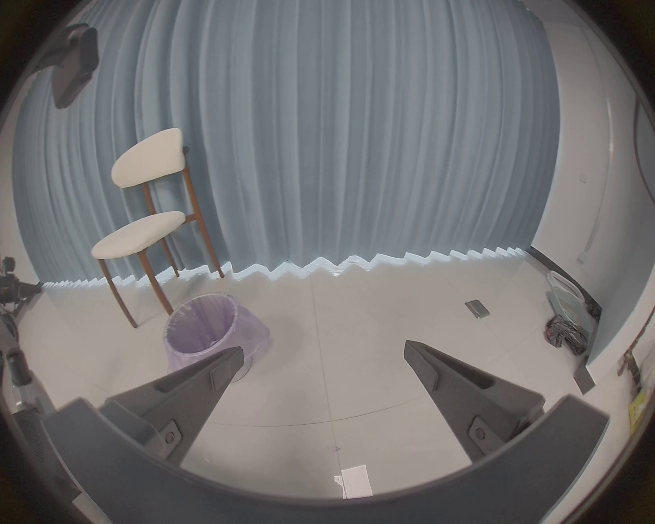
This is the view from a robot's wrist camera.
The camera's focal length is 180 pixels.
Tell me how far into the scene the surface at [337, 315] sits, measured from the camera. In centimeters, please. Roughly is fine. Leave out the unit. 72
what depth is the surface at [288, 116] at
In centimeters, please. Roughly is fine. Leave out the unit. 58
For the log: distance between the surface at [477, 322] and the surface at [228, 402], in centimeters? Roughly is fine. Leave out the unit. 102
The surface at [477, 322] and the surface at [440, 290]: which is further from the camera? surface at [440, 290]
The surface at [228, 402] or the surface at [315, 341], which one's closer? surface at [228, 402]
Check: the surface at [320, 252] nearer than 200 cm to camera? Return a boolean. true
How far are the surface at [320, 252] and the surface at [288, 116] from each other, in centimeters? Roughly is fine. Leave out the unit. 69
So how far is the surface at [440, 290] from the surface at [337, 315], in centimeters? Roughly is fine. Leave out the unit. 56
